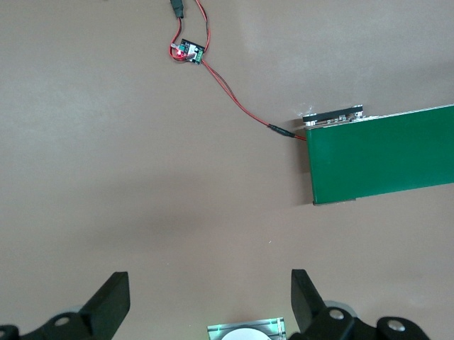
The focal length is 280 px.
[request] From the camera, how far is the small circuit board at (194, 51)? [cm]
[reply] 54.3
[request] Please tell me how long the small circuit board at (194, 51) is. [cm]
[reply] 5.0
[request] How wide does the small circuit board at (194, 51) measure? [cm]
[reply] 3.4
